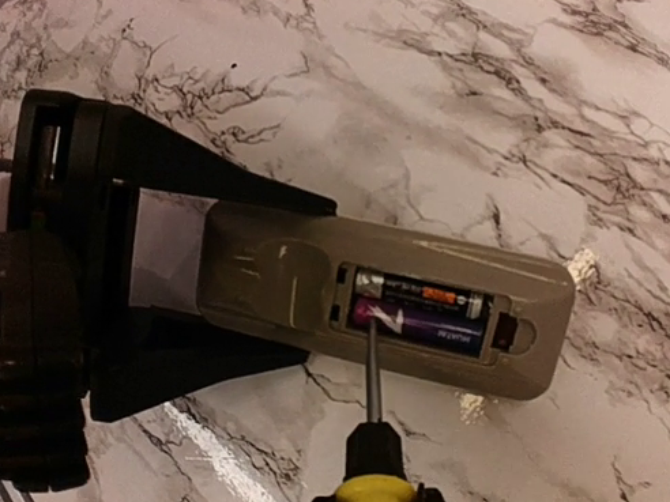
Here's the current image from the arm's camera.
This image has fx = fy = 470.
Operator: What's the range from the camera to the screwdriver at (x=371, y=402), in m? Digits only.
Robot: 0.118
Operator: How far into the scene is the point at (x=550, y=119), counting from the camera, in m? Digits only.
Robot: 0.192
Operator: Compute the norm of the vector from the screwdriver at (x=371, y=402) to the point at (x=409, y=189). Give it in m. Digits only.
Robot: 0.102
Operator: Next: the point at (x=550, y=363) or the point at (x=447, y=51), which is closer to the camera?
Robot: point at (x=550, y=363)
